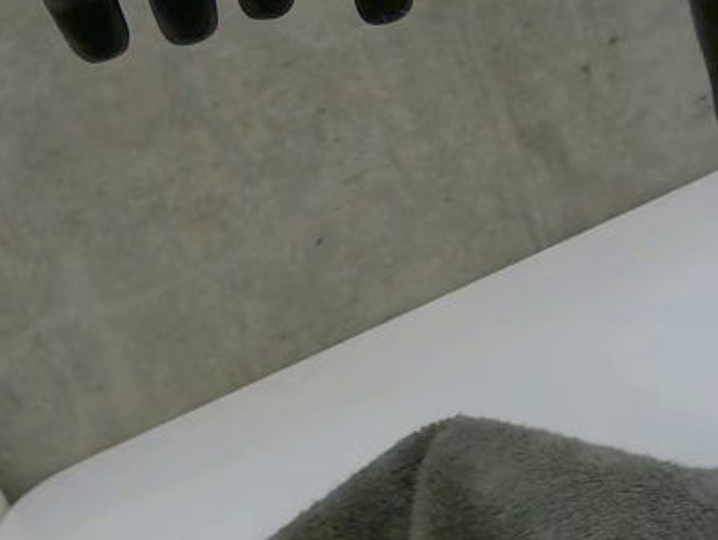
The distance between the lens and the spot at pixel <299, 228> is 26.7 inches.
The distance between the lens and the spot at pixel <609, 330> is 20.5 inches.
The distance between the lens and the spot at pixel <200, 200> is 25.9 inches.
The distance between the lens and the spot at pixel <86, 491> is 24.4 inches.
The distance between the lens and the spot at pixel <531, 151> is 27.4 inches.
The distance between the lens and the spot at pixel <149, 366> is 26.9 inches.
